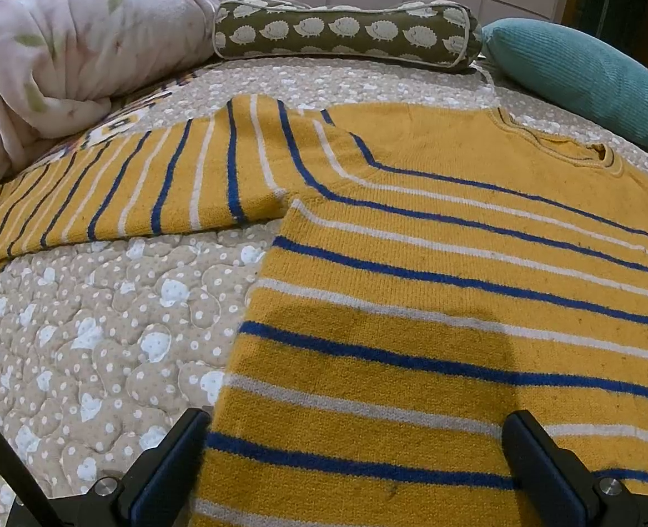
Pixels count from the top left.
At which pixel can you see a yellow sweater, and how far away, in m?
[472, 285], 0.136 m
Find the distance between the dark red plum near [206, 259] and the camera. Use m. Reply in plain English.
I can't answer that: there isn't a dark red plum in the photo.
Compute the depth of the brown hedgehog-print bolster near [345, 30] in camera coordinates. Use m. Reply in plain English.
The camera depth at the brown hedgehog-print bolster near [345, 30] is 0.413 m.
